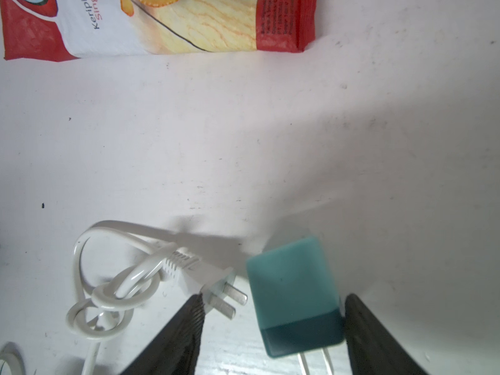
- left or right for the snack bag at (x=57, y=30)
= left
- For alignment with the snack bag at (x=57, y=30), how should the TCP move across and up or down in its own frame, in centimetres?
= 17.9 to the left, 11.6 up
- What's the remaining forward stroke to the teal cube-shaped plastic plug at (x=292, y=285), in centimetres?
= 0.8
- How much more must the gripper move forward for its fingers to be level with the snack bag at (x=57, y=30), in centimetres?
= 15.1
